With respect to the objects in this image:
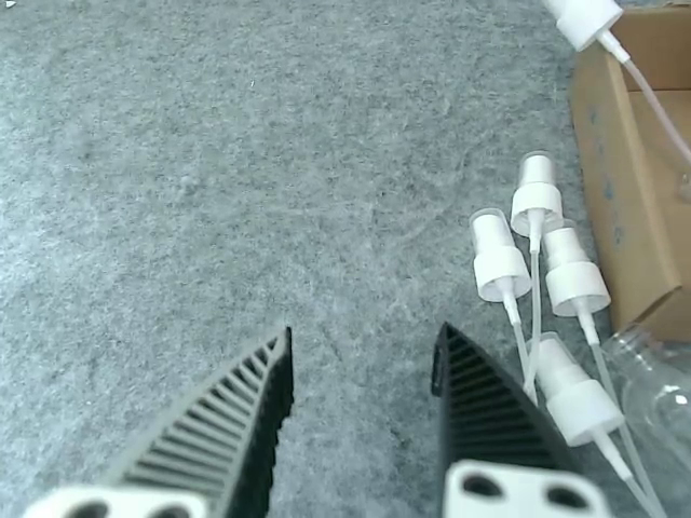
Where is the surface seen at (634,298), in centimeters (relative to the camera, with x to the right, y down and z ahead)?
(10.3, 1.2, 17.5)

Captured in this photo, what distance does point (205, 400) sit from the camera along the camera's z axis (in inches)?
3.95

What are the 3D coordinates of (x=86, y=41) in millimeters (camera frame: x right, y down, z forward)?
(-159, -136, 300)

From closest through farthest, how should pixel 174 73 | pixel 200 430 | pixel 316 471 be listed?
pixel 200 430 < pixel 316 471 < pixel 174 73

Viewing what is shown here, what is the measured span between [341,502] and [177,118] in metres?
0.21

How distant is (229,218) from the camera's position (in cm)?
23.8

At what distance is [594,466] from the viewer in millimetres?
175

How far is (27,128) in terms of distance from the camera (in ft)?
0.91

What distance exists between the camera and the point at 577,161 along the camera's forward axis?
8.90 inches

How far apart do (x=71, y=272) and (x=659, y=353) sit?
0.849 feet

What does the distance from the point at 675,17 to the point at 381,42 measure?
0.452 ft

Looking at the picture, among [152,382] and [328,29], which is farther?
[328,29]

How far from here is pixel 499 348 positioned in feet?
0.64

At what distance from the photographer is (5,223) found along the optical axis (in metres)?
0.25

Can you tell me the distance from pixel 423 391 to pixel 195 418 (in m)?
0.12

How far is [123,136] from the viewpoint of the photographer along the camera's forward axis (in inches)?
10.43

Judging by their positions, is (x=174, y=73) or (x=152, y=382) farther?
(x=174, y=73)

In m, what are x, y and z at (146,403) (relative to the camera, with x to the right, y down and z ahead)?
(-0.084, 0.059, 0.205)

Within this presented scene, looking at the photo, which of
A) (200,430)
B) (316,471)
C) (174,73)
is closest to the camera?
(200,430)

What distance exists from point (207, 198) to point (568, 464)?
0.20 metres

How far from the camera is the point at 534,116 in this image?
23.7 cm

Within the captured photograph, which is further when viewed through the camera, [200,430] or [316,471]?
[316,471]

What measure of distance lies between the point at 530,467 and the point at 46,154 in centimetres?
28.3
